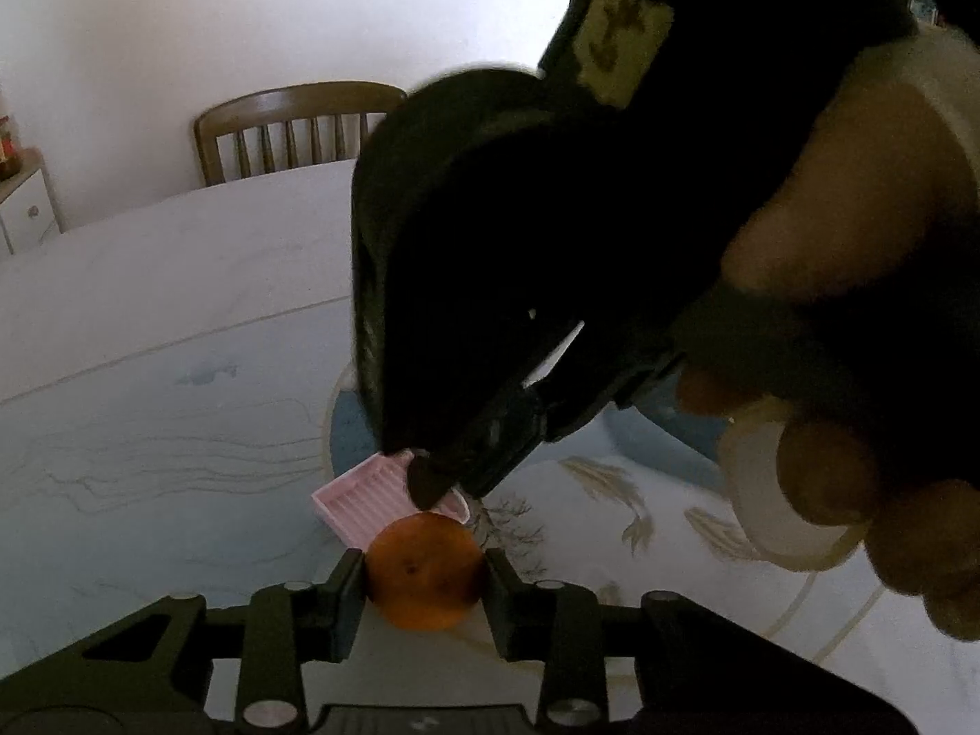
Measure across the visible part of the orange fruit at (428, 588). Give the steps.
Actual size ~ 3.4 cm
Edge pixels: (418, 513), (434, 630)
Size in the image = sqrt((434 - 418)**2 + (630 - 513)**2) = 118 px
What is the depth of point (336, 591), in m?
0.112
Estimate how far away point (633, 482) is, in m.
0.205
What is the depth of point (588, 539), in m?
0.186
